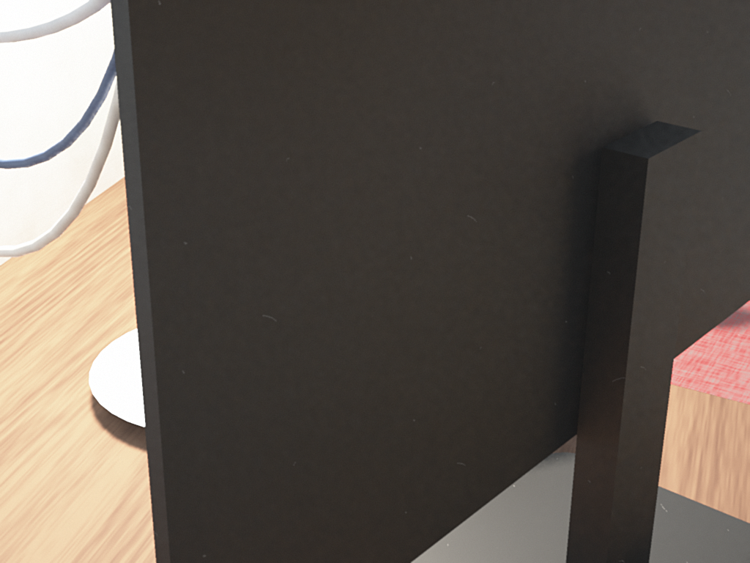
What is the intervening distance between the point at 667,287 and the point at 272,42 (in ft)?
1.032

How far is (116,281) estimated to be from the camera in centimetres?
112.6

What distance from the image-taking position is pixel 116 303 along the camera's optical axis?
42.70 inches

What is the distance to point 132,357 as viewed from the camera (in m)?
0.973

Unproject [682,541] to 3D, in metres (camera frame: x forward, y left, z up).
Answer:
(0.770, -0.188, -0.158)

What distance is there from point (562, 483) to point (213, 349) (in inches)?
17.53

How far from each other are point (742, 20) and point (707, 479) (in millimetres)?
316

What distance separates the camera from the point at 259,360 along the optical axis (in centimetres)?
45.3

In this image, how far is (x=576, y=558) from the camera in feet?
2.315

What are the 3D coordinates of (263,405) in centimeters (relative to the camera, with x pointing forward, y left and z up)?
(46.2, 4.1, -4.5)

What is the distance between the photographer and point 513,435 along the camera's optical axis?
62.2 cm

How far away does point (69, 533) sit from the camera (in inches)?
31.07

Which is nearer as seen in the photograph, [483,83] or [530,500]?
[483,83]

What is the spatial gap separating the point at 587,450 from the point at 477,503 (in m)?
0.091

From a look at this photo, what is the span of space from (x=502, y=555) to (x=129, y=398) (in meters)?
0.313

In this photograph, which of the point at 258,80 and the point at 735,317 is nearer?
the point at 258,80

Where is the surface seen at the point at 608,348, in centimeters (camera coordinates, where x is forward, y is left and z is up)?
(64.5, -11.9, -3.4)

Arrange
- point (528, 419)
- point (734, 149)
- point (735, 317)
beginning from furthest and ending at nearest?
point (735, 317) > point (734, 149) > point (528, 419)

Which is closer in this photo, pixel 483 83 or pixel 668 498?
pixel 483 83

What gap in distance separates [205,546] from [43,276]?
2.370 ft

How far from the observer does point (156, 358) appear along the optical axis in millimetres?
411

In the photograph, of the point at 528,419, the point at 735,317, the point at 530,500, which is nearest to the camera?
the point at 528,419

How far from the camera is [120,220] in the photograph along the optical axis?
1256mm
